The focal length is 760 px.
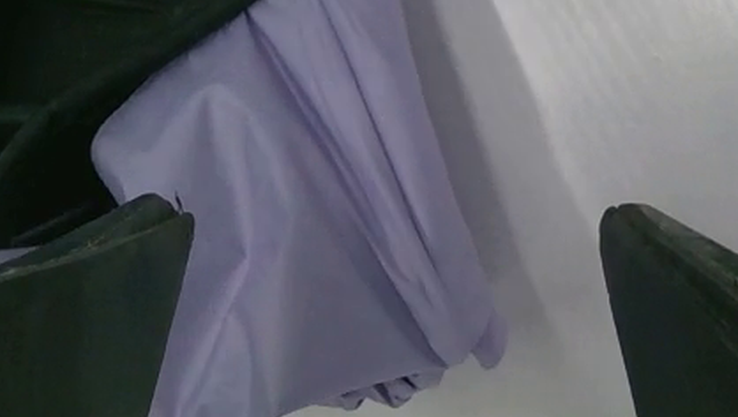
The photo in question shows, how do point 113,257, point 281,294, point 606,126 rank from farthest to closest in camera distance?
point 606,126 → point 281,294 → point 113,257

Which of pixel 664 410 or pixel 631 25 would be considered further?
pixel 631 25

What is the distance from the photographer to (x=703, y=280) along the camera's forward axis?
4.01 inches

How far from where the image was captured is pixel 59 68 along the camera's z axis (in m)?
0.219

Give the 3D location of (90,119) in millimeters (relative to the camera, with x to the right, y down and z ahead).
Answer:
(-79, -26, 218)

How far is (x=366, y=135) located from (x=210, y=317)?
67 millimetres

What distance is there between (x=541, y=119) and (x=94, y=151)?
13.9 centimetres

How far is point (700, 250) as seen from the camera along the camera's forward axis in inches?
4.45

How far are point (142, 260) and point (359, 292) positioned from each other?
0.321 ft

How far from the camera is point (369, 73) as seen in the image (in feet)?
0.732

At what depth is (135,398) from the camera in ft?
0.421

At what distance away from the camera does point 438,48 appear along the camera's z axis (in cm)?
26.2

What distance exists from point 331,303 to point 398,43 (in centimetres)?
7.9

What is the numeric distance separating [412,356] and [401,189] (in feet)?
0.155

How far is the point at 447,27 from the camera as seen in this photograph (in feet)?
0.848

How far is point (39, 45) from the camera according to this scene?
21.8cm

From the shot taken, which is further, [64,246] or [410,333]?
[410,333]

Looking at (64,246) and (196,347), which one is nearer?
(64,246)

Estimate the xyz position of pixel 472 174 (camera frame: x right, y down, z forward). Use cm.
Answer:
(3.6, -1.2, 26.4)

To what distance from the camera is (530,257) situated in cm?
25.9

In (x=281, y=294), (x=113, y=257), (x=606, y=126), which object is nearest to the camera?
(x=113, y=257)

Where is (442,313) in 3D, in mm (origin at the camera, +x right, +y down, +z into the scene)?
(21, 29, 219)

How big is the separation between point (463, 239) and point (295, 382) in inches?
2.39
